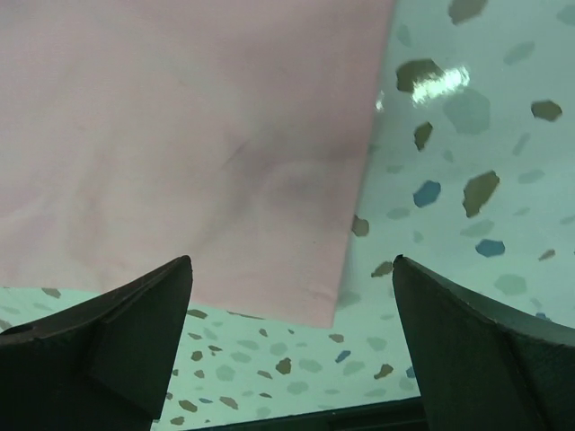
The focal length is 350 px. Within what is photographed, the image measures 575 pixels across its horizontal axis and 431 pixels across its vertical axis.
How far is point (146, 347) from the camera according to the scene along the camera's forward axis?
0.341 feet

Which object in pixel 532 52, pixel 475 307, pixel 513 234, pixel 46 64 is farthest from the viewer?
pixel 513 234

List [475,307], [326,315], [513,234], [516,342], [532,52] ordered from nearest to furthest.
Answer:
[516,342] → [475,307] → [532,52] → [513,234] → [326,315]

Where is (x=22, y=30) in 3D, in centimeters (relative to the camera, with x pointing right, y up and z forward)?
(-12.3, 8.6, 15.8)

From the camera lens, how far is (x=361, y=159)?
0.17 metres

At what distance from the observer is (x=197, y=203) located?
198 millimetres

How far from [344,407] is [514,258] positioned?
7.15 inches

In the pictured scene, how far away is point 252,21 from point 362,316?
0.590 feet

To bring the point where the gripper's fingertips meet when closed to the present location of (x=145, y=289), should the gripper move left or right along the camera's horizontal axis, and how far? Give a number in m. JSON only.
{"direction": "left", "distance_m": 0.043}

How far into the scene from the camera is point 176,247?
216 millimetres

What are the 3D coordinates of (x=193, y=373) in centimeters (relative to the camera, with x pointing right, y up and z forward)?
(-8.2, -12.4, 28.5)

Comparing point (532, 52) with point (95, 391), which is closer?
point (95, 391)

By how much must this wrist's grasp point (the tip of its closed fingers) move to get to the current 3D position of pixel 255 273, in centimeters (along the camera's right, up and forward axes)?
(-2.3, -1.5, 7.1)

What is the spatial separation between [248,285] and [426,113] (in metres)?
0.14

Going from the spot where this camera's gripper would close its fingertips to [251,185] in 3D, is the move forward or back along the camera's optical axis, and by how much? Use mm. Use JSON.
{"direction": "forward", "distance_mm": 39}

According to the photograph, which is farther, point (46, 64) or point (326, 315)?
point (326, 315)

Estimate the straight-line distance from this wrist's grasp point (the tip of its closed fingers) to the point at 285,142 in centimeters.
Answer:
6.2

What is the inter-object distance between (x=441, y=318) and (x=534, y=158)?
0.11m

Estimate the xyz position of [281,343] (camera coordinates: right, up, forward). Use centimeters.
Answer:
(-0.9, -8.8, 25.4)

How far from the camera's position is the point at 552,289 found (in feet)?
0.67

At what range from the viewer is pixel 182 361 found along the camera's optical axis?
0.28 meters

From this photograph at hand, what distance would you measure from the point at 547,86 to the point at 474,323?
0.12 metres

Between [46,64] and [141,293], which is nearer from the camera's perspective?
[141,293]

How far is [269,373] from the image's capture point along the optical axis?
0.28 m

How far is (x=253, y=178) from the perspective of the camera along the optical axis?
0.19 metres

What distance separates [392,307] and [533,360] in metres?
0.17

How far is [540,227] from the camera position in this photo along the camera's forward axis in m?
0.18
